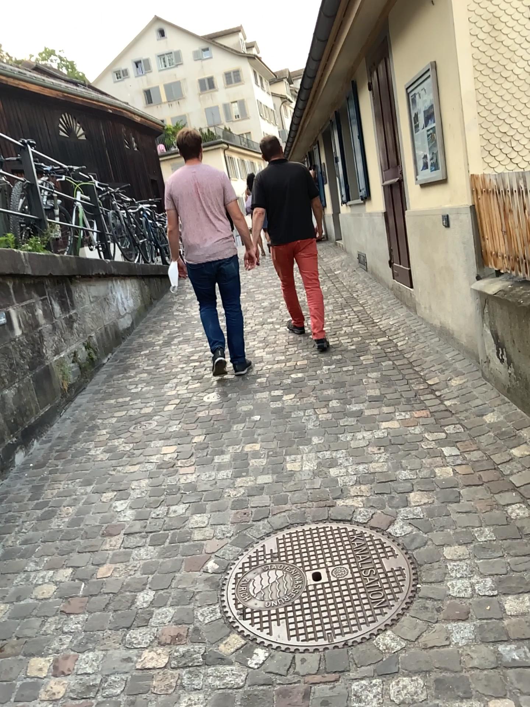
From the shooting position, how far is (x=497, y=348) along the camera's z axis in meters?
3.43

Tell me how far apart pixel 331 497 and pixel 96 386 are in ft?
9.21

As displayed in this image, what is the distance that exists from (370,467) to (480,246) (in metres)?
1.48

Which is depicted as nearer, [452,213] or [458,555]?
[458,555]

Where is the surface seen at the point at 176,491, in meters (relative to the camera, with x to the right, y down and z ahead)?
(-0.46, 0.72, 3.01)

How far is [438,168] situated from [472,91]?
2.06ft

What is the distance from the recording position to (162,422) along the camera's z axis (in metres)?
3.96

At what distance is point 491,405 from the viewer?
3.35 m

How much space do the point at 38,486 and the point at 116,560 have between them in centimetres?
104

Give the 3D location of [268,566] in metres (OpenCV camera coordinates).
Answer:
(0.01, 0.85, 2.33)

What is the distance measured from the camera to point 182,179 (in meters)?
4.32

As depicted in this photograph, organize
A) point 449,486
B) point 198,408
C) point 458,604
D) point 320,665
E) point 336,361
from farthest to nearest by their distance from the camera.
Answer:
point 336,361, point 198,408, point 449,486, point 458,604, point 320,665

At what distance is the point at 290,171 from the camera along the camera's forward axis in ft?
16.3

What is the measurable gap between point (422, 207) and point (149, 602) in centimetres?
342

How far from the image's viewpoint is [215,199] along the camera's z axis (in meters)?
4.41

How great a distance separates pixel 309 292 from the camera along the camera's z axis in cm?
491

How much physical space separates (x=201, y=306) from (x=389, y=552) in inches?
108

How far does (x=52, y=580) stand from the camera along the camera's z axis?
245 cm

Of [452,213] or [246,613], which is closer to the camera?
[246,613]

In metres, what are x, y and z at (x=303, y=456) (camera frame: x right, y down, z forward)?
(0.20, 0.56, 3.18)

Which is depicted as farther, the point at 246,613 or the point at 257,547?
the point at 257,547

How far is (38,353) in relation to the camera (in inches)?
170

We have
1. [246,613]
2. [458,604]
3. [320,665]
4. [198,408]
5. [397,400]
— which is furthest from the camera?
[198,408]
